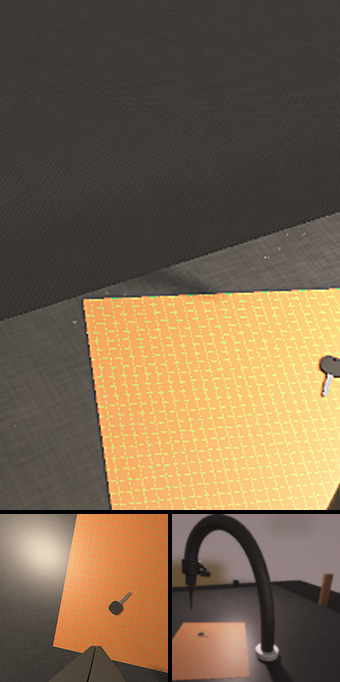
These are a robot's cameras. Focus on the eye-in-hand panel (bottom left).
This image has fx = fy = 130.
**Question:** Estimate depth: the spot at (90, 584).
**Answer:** 10.5 in

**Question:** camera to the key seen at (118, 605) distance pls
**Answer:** 10.0 in

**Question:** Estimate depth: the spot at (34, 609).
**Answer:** 11.5 in

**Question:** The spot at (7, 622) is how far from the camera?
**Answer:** 12.1 in

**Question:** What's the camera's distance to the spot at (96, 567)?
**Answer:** 10.3 in

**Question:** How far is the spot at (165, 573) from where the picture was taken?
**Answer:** 9.2 in

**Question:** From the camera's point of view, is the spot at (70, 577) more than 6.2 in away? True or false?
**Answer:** true

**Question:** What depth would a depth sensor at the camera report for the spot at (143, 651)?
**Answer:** 9.8 in

